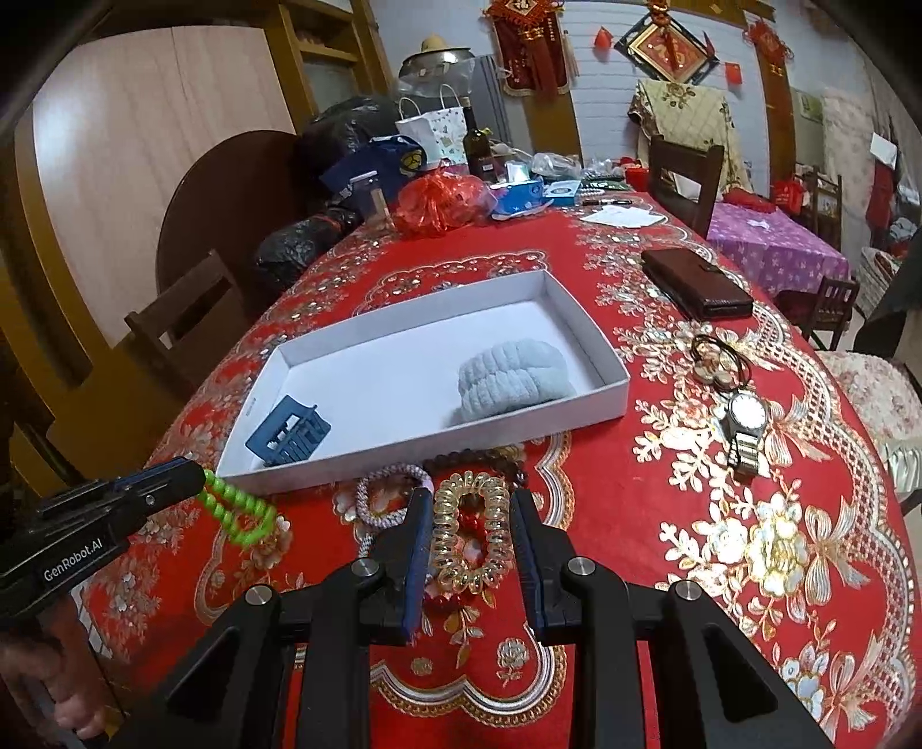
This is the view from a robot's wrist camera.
**Question:** Suppose we store range-from-camera for the wristwatch and the brown wallet. Which gets the maximum of the two ranges, the wristwatch or the brown wallet?
**Answer:** The brown wallet.

**Question:** Of the two sideways gaps around the wristwatch, is the gap to the left border the larger one?
**Answer:** Yes.

**Question:** Imagine showing someone this image flipped left-to-right; which object would they see farther right, the grey scrunchie or the brown wallet?
**Answer:** The grey scrunchie.

**Question:** When the wristwatch is pulled away from the grey scrunchie, which side of the wristwatch goes last, right or left?
**Answer:** Left.

